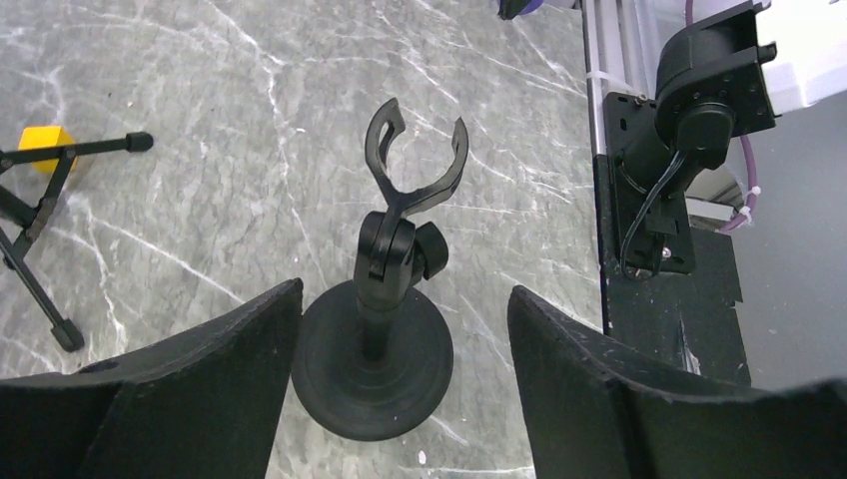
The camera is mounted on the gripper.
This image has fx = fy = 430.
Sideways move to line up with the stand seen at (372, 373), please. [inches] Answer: left by 1.1 in
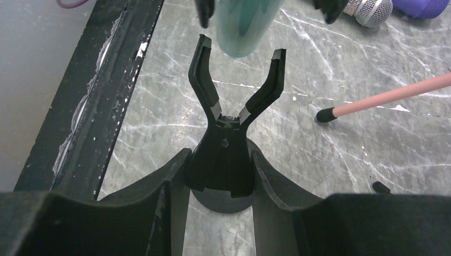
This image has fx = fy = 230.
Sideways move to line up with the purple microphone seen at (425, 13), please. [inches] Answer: right by 12.8 in
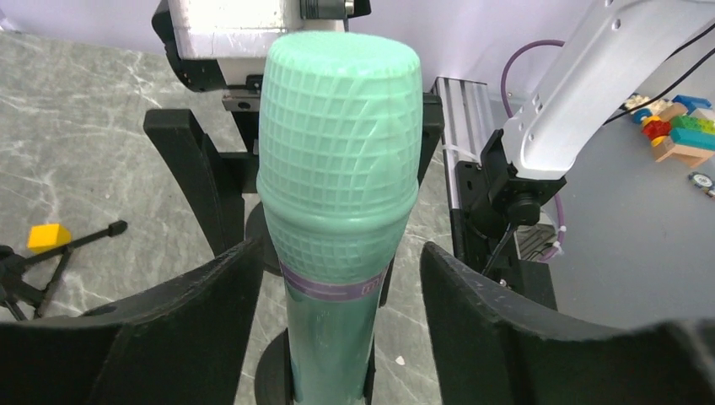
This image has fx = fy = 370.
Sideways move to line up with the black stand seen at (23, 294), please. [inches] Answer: left by 11.6 in
